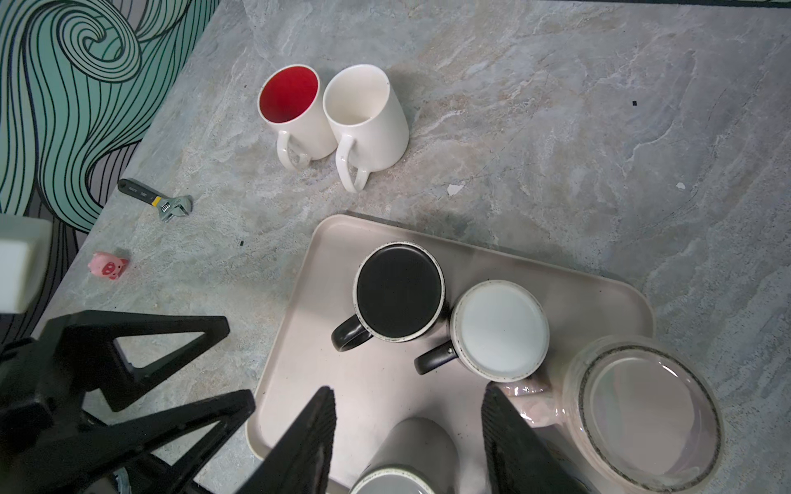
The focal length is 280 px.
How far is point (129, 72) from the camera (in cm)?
49.1
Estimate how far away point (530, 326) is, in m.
0.201
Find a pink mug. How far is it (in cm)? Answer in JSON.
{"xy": [642, 406], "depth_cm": 16.4}
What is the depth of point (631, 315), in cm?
27.7
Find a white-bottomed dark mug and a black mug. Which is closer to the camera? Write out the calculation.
White-bottomed dark mug: at (499, 329), depth: about 20.5 cm
Black mug: at (398, 290), depth: about 23.3 cm
Depths: 20.5 < 23.3
Closer: white-bottomed dark mug
